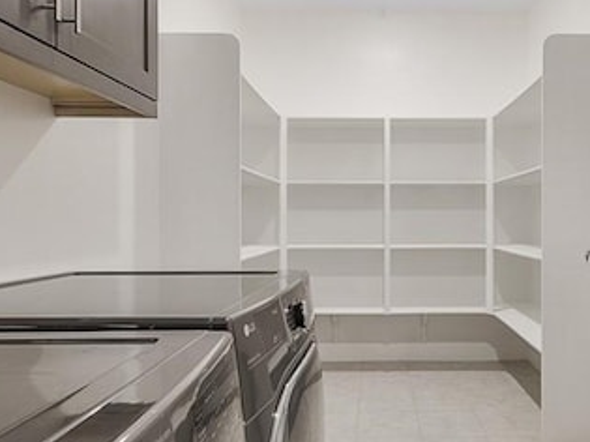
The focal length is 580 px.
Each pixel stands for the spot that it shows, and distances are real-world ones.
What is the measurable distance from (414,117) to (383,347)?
65.4 inches

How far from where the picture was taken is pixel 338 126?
4.09 meters

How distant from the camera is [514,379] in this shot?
3543mm

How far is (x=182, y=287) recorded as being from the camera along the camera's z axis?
1298mm

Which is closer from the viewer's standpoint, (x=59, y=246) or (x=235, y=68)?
(x=59, y=246)

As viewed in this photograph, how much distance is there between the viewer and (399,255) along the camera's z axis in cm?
409

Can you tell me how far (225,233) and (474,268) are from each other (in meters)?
2.18

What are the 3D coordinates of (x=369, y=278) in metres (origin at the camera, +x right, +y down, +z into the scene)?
(0.55, 0.41, 4.13)

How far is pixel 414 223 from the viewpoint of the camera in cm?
407

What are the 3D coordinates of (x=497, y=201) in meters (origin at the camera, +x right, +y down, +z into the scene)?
(1.43, -0.14, 3.89)

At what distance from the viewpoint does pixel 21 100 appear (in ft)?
5.23

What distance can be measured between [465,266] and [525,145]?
0.96m

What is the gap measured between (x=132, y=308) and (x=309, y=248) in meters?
2.83

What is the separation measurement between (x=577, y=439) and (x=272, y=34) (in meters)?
3.22

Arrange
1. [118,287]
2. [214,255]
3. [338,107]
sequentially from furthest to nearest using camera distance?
[338,107], [214,255], [118,287]

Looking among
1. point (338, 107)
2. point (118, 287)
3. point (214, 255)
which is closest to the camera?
point (118, 287)

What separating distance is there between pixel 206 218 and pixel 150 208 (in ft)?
0.74

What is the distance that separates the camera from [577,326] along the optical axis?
8.08 ft

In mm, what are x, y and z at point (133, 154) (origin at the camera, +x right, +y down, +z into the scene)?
(-609, -258, 2374)

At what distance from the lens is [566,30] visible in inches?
123

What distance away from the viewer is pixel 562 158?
8.09 feet

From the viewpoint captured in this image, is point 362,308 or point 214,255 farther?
point 362,308
